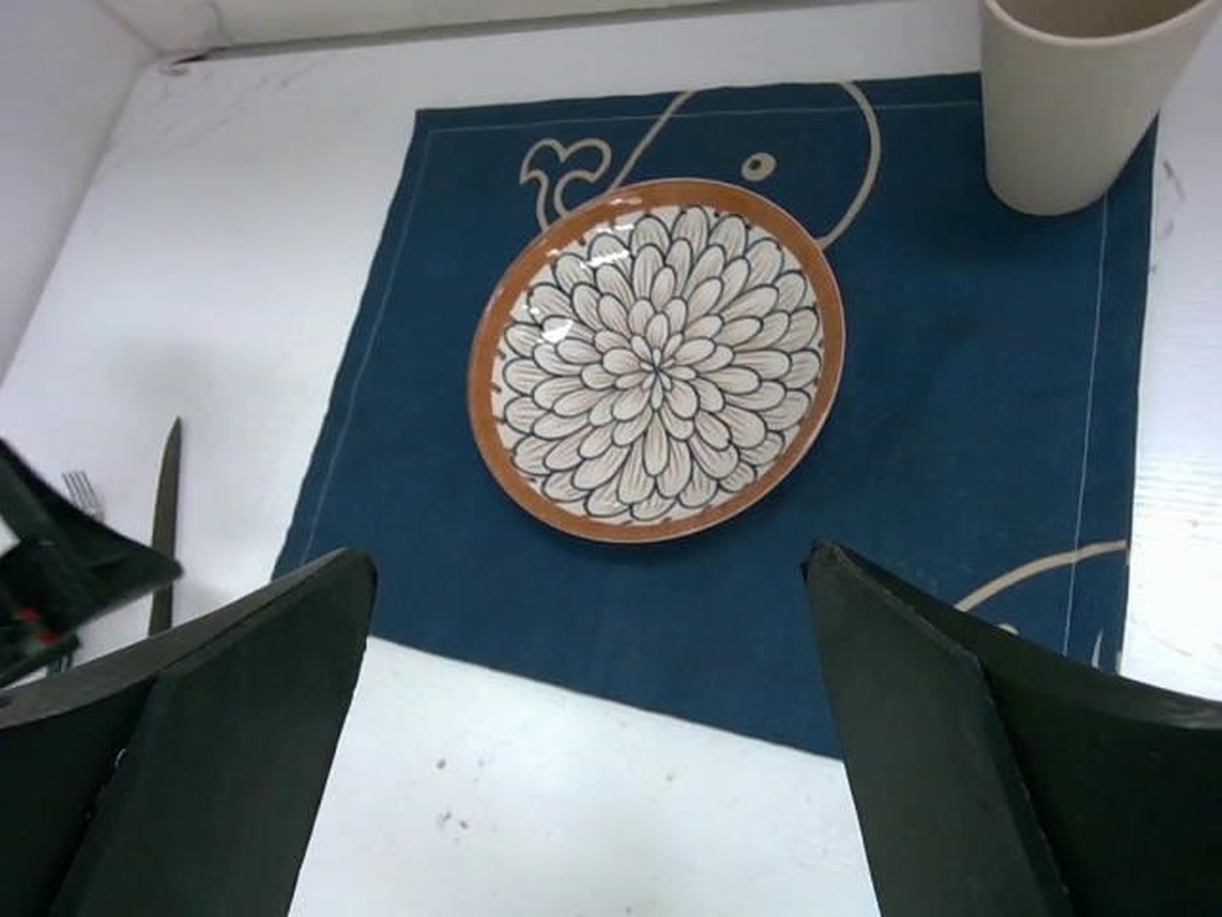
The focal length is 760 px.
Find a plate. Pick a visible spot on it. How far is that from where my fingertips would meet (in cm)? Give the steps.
Where the fingertips would meet: at (588, 561), depth ≈ 14.9 cm
Plate: at (659, 344), depth ≈ 42.3 cm
Ahead = object depth - fingertip depth = 42.3 - 14.9 = 27.4 cm
Right of the fingertips ≈ 3.0 cm
Down from the fingertips ≈ -8.6 cm
Straight-line distance = √(ahead² + right² + down²) = √(27.4² + 3.0² + (-8.6)²) = 28.9 cm
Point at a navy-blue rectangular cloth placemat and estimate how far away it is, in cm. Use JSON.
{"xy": [969, 463], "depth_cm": 35.5}
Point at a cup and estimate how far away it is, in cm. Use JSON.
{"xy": [1079, 75], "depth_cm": 27.8}
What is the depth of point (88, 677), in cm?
8.4
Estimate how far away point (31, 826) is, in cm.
6.3
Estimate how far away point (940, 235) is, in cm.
39.1
